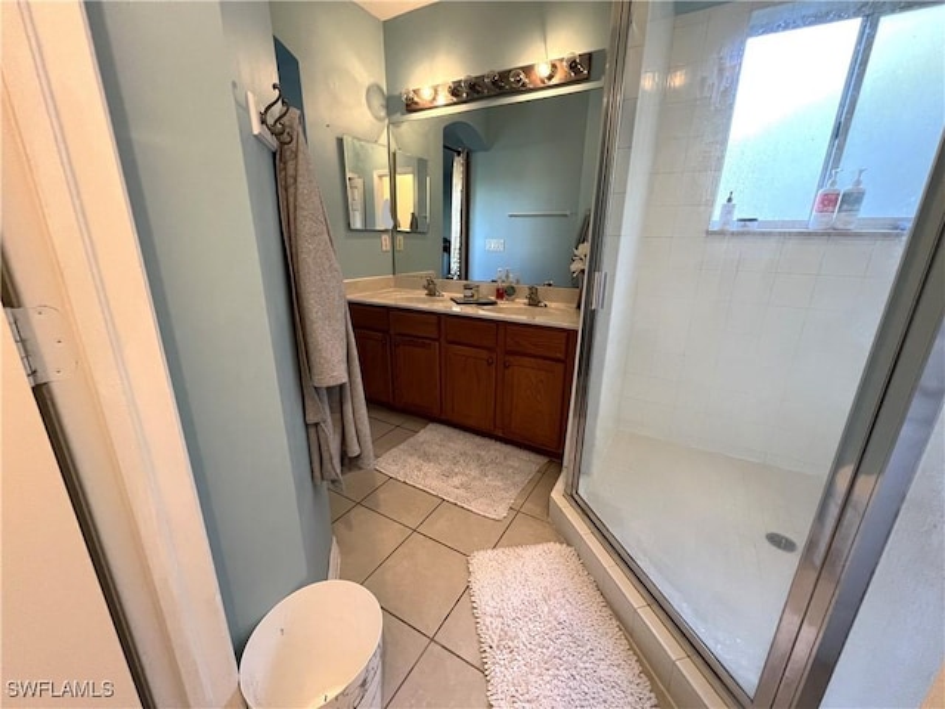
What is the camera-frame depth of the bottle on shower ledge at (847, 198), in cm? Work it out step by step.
Edge pixels: (861, 168), (842, 229)
True span across the line of sight ≈ 25.9 cm
Apparent span = √((861 - 842)² + (229 - 168)²) = 64 px
Focal length ≈ 360 px
Depth = focal length · true span / apparent span = 360 · 25.9 / 64 = 145.7 cm
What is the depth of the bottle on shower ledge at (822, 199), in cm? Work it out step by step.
Edge pixels: (836, 169), (819, 229)
True span across the line of sight ≈ 26.8 cm
Apparent span = √((836 - 819)² + (229 - 169)²) = 62 px
Depth = focal length · true span / apparent span = 360 · 26.8 / 62 = 155.6 cm
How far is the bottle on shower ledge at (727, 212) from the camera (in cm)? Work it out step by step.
Edge pixels: (730, 192), (725, 230)
True span across the line of sight ≈ 19.1 cm
Apparent span = √((730 - 725)² + (230 - 192)²) = 38 px
Depth = focal length · true span / apparent span = 360 · 19.1 / 38 = 180.9 cm
